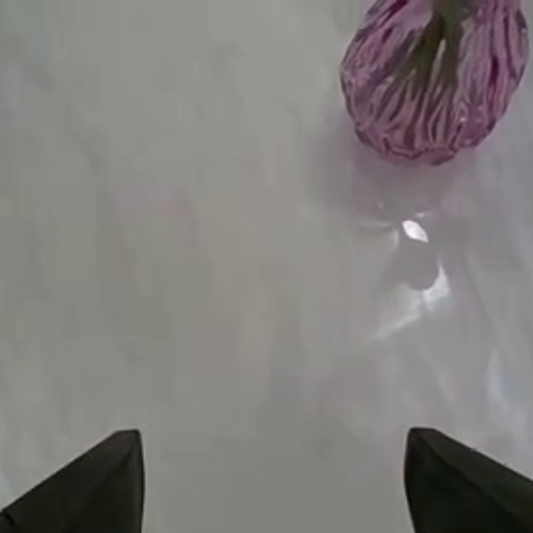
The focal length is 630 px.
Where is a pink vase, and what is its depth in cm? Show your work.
Position in the image: (427, 117)
Endpoints: (342, 82), (518, 82)
Apparent size = 518 − 342 = 176 px
True size ≈ 6.0 cm
Depth = focal length × true size / apparent size = 630 × 6.0 / 176 = 21.5 cm
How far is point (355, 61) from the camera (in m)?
0.224
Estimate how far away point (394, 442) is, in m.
0.249
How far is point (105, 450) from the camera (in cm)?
9.5
